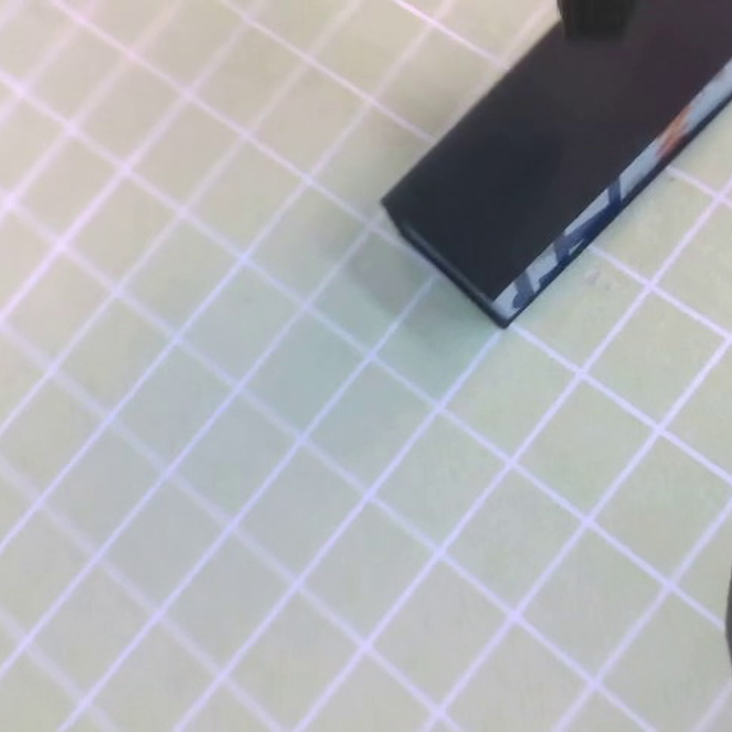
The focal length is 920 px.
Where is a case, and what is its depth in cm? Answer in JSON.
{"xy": [583, 138], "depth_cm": 35.8}
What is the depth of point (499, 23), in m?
0.425
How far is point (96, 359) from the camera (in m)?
0.433
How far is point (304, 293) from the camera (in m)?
0.417
